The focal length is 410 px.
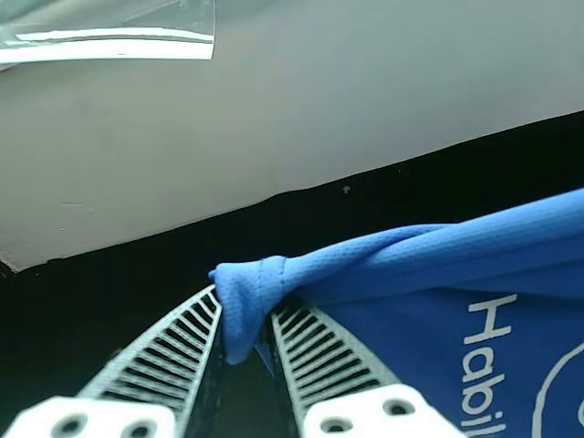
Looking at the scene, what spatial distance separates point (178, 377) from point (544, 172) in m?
0.452

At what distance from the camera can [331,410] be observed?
0.075 meters

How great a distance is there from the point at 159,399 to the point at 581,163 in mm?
475

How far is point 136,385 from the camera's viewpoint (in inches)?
3.38

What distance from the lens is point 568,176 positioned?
41.6cm

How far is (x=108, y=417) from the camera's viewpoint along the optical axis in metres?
0.072

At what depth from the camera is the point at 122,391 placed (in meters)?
0.084

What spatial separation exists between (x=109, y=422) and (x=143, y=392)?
1.4 centimetres

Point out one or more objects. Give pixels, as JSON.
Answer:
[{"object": "pale wall", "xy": [320, 90]}]

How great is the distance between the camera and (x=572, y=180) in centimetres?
41.3

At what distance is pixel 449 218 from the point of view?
0.429 meters

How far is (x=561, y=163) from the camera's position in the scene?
1.393 feet

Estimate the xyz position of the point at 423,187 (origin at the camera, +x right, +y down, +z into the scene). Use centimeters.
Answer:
(15.9, -2.9, 46.6)

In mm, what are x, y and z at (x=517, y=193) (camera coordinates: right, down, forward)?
(239, -20, 423)

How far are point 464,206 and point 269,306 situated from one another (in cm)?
37.4
